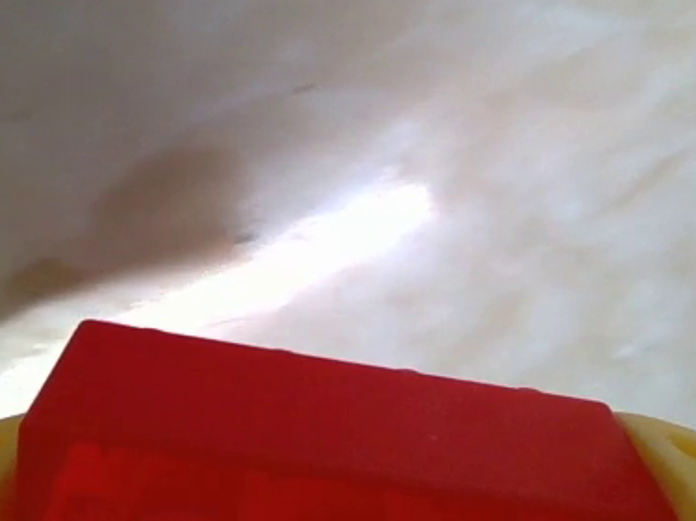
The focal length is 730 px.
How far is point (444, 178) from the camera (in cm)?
13.9
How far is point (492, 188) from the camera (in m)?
0.145
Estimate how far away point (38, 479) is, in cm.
6.8
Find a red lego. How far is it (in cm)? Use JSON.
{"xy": [208, 481], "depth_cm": 6.8}
